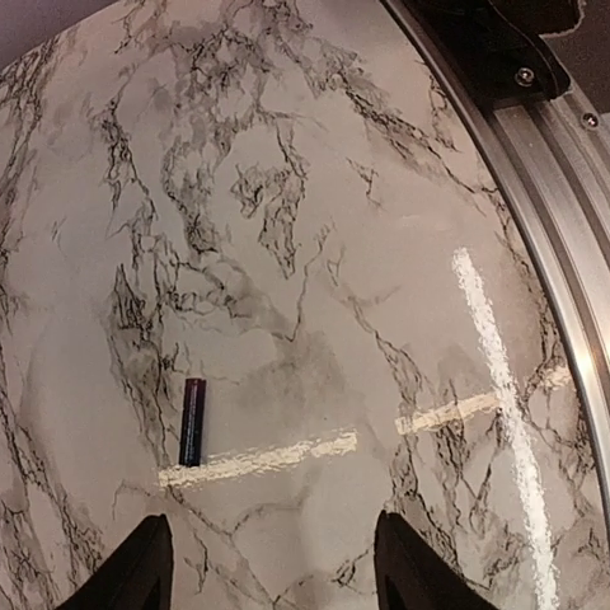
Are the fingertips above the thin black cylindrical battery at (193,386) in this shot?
No
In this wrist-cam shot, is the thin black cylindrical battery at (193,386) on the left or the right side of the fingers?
Left
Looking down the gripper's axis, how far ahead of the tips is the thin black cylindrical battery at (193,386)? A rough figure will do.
Roughly 4 inches
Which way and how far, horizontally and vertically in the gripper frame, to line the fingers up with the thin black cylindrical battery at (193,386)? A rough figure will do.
Left 1 inch and down 1 inch
